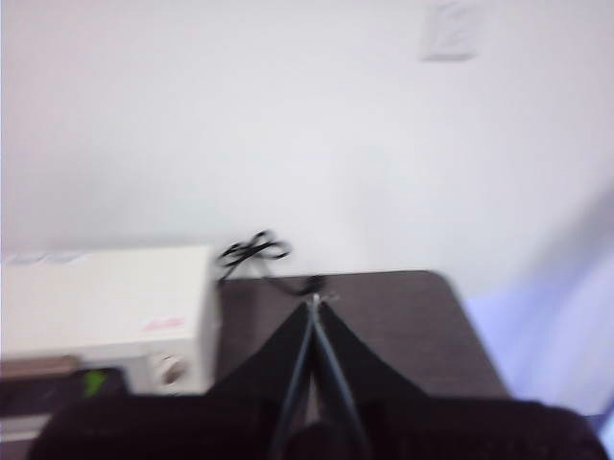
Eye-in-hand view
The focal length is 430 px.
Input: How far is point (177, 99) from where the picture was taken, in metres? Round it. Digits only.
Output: 0.74
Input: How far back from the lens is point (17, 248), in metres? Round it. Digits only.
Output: 0.85
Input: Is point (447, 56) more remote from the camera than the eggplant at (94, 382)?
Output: yes
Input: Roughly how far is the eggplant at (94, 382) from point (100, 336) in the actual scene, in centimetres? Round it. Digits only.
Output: 8
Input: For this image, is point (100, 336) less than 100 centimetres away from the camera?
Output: yes
